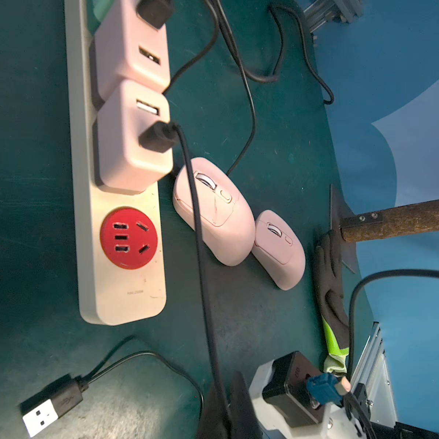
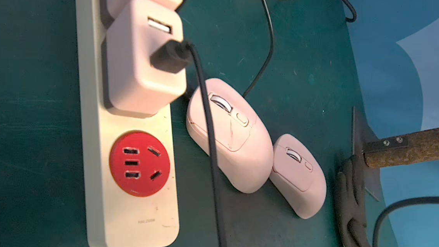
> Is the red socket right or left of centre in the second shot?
left
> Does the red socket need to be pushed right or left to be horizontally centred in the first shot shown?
right
